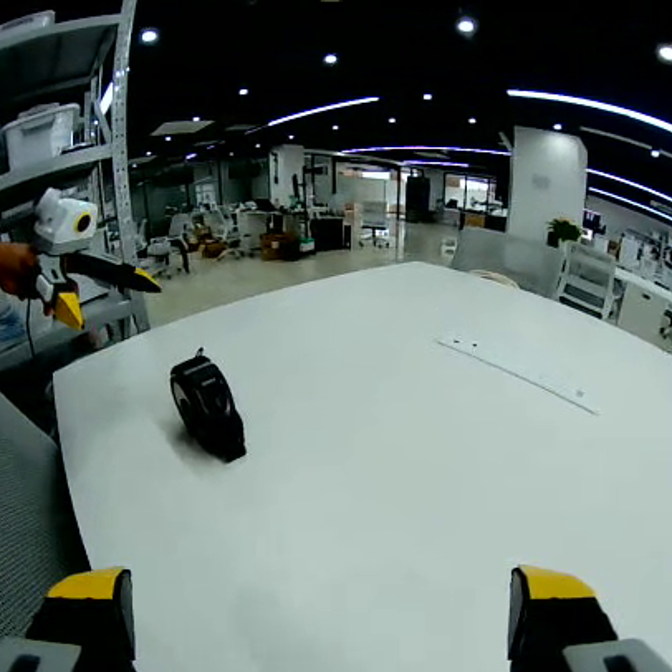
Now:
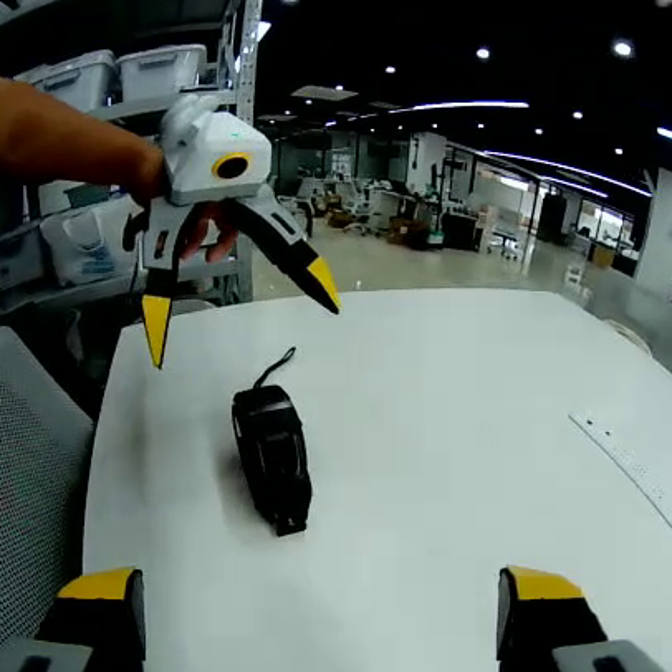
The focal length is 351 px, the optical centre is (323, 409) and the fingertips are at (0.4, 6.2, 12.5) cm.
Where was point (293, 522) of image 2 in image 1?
[235, 450]
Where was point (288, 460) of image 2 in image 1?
[221, 398]
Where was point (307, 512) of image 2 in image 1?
[243, 438]
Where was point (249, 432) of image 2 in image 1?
[188, 385]
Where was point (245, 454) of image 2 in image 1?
[187, 407]
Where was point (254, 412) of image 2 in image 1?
[188, 372]
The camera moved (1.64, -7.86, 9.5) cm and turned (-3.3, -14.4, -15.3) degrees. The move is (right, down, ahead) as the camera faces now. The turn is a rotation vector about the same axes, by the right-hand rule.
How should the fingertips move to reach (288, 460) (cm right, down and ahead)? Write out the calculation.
Same point in image 1: (221, 398)
Lens distortion: small
With the camera's turn undone = (221, 398) rotated by (3.3, 14.4, 15.3) degrees = (320, 364)
Parallax in y = 364 − 460 = -96 px
Pixels from centre = 364 − 409 = -45 px
Depth = (focal length × move down − pixels from centre × move ahead) ÷ parallax = (351 × (-7.86) − (-45) × 9.5) ÷ (-96) = (-2758.86 − (-427.5)) ÷ (-96) = -2331.36 ÷ (-96) = 24.3 cm
Right of the camera = (x − centre x) × depth ÷ focal length = (288 − 323) × 24.3 ÷ 351 = -2.4 cm
Down from the camera = (y − centre y) × depth ÷ focal length = (460 − 409) × 24.3 ÷ 351 = 3.5 cm
Offset = (right, down, depth) − fingertips = (-2.4, 3.5, 24.3) − (0.4, 6.2, 12.5) = (-2.8, -2.7, 11.8) cm
Between the fingers? no
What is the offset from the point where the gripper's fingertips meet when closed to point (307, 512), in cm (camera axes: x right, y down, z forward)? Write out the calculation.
Same point in image 1: (243, 438)
Lens distortion: small
With the camera's turn undone = (243, 438) rotated by (3.3, 14.4, 15.3) degrees = (330, 407)
Parallax in y = 407 − 512 = -105 px
Pixels from centre = 407 − 409 = -2 px
Depth = (focal length × move down − pixels from centre × move ahead) ÷ parallax = (351 × (-7.86) − (-2) × 9.5) ÷ (-105) = (-2758.86 − (-19)) ÷ (-105) = -2739.86 ÷ (-105) = 26.1 cm
Right of the camera ≈ -1.2 cm
Down from the camera ≈ 7.9 cm
Offset = (right, down, depth) − fingertips = (-1.2, 7.9, 26.1) − (0.4, 6.2, 12.5) = (-1.6, 1.7, 13.6) cm
Between the fingers? no
